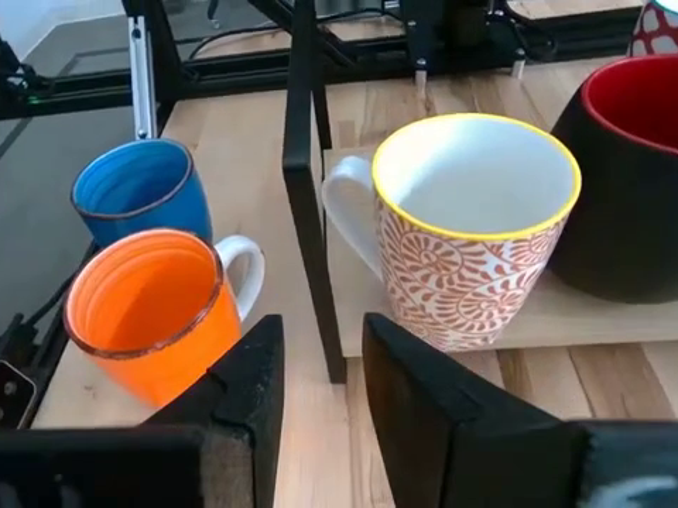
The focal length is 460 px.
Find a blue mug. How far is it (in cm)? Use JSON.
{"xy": [139, 188], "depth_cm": 36.2}
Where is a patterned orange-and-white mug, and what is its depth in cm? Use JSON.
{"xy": [471, 177], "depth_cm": 22.6}
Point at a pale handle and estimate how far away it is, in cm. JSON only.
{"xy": [236, 246], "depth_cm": 28.6}
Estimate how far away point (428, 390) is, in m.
0.068
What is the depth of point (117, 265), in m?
0.279
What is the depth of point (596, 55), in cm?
52.4
